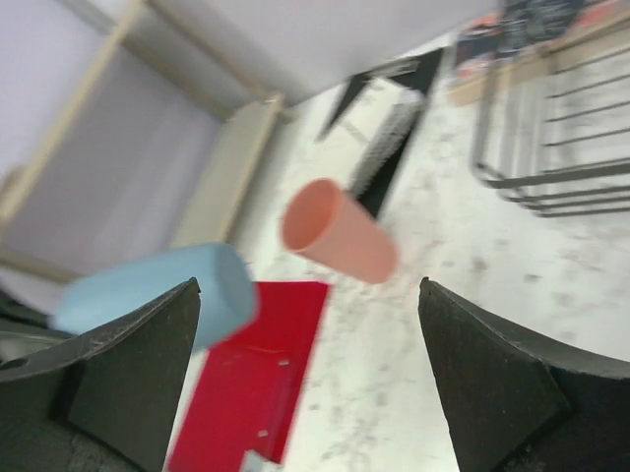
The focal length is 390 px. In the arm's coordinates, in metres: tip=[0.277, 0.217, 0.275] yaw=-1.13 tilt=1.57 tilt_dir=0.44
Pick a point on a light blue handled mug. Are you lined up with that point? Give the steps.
Light blue handled mug: at (105, 295)
Going straight down, the gripper lands at: (541, 418)
Gap right in the image ≈ -0.128 m
Gap up in the image ≈ 0.037 m
Image right, in the arm's axes = (cos(yaw), sin(yaw)) = (cos(-1.13), sin(-1.13)) = (0.427, -0.904)
Image up, in the arm's axes = (-sin(yaw), cos(yaw)) = (0.904, 0.427)
Move = gap right × image right + gap up × image up = -0.128 × (0.427, -0.904) + 0.037 × (0.904, 0.427) = (-0.021, 0.132) m
New position = tip + move = (0.277, 0.217) + (-0.021, 0.132) = (0.256, 0.349) m
Length of the move = √((-0.021)² + 0.132²) = 0.134 m
Lined up (within 0.02 m)? 0.134 ≥ 0.02, so no
